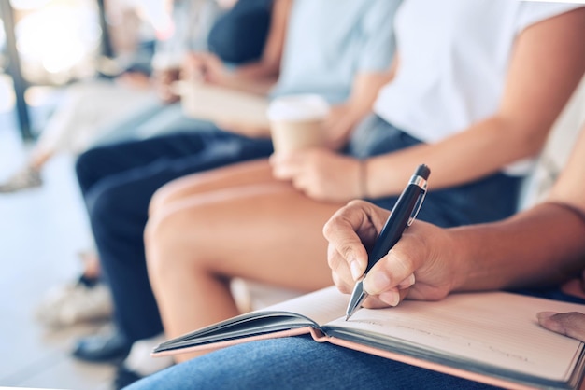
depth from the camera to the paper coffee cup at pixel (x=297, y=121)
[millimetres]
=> 1202 mm
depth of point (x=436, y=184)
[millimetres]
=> 1087 mm
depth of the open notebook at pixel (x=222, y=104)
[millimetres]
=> 1662 mm
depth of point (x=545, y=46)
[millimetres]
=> 994 mm
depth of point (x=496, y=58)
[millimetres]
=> 1075 mm
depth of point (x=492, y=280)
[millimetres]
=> 920 mm
